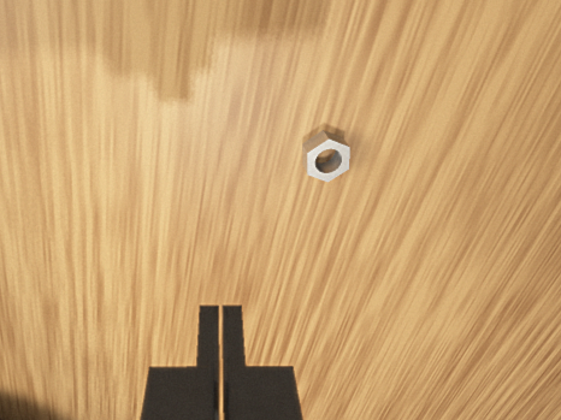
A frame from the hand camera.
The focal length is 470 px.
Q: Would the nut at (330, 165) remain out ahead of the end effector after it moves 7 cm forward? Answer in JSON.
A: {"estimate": true}
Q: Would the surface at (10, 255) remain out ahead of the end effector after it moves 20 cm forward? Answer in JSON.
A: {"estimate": false}
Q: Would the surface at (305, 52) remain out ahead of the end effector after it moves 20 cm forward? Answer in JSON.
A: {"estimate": false}
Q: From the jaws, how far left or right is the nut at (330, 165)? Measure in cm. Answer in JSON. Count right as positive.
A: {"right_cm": 5.2}
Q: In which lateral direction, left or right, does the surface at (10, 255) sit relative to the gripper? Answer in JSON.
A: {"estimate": "left"}
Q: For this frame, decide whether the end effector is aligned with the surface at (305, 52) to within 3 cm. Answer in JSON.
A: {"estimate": false}
